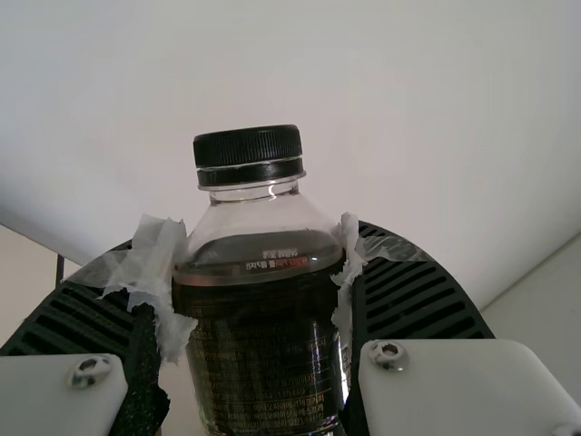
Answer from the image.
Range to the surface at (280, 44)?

467 millimeters.

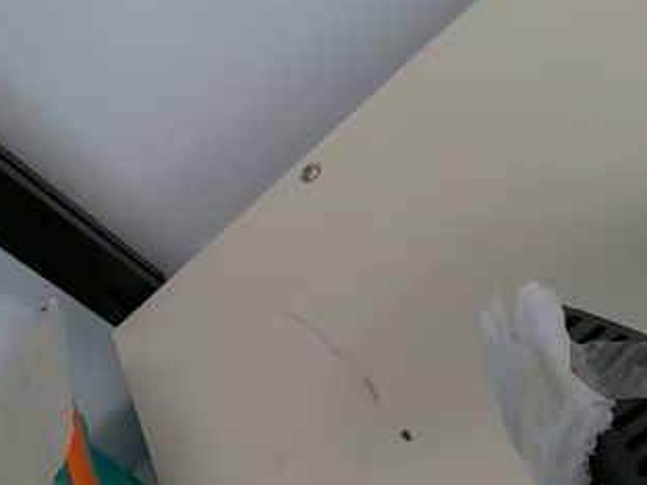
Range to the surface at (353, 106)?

593 millimeters.

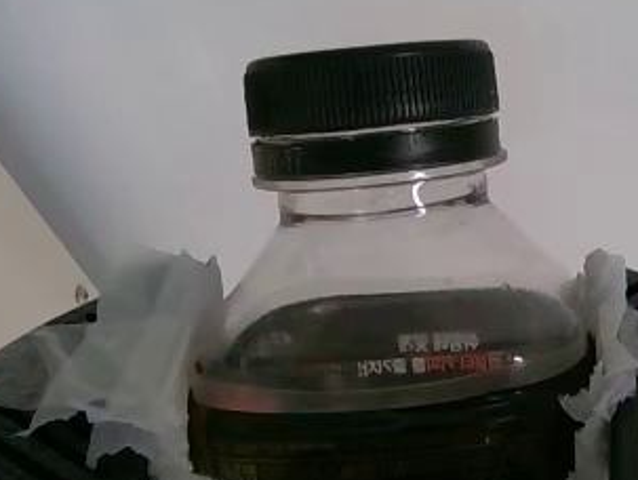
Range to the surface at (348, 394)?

97 millimeters.

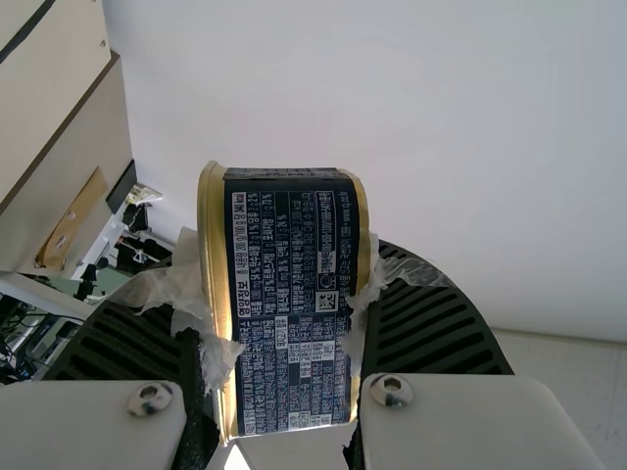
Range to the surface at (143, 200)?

1511 millimeters.

